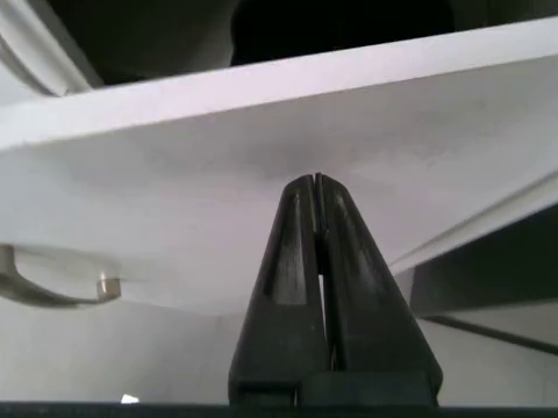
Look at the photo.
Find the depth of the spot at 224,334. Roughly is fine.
Around 94 cm.

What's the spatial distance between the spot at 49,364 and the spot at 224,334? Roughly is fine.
Around 43 cm.

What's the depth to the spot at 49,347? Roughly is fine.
Around 94 cm.

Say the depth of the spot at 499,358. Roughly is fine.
Around 90 cm.

